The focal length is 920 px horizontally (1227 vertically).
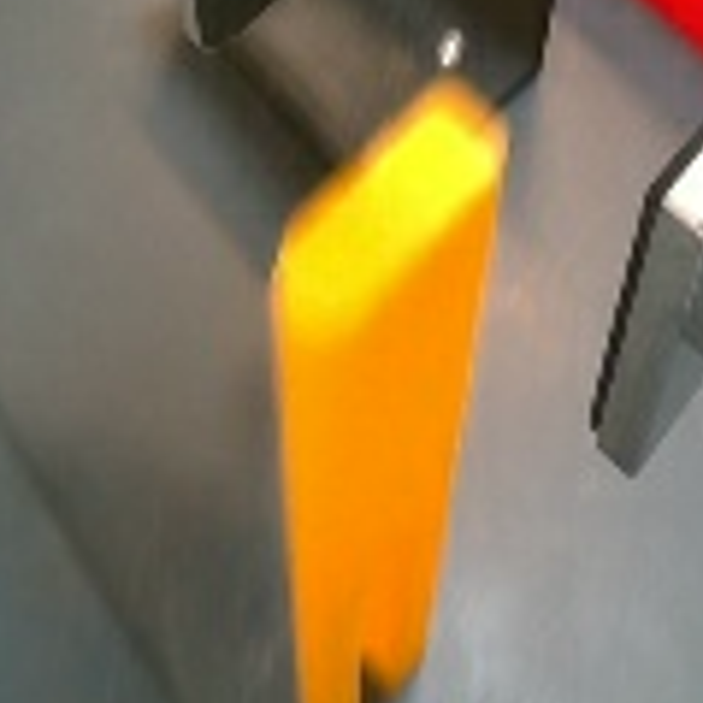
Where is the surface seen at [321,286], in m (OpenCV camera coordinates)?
(-0.004, -0.007, 0.128)

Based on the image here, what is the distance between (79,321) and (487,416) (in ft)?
0.45

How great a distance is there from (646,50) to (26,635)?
0.29m

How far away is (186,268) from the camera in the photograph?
321 mm

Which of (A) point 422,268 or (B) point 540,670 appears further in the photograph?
(B) point 540,670

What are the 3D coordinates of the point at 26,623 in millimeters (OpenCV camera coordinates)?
(-82, 52, 235)

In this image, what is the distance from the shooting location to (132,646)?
0.26 m

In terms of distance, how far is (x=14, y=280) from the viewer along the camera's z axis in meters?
0.32

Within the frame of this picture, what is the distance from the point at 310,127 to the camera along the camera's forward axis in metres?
0.34

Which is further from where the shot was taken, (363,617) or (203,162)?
(203,162)

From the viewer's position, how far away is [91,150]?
344mm

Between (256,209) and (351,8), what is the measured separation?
0.08 m

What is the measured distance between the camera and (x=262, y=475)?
0.29 metres

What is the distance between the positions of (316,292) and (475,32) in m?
0.26

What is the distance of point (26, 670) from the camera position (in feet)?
0.74

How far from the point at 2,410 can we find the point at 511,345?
0.545 feet

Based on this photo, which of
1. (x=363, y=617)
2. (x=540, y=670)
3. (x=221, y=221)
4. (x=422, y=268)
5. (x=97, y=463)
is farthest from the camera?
(x=221, y=221)

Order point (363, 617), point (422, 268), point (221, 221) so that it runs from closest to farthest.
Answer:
1. point (422, 268)
2. point (363, 617)
3. point (221, 221)

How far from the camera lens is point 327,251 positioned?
0.13 meters

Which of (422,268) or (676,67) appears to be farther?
(676,67)

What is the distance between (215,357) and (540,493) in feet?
0.36

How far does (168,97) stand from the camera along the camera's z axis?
1.170 feet

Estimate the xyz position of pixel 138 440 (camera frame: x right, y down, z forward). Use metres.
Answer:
(-0.067, 0.021, 0.292)
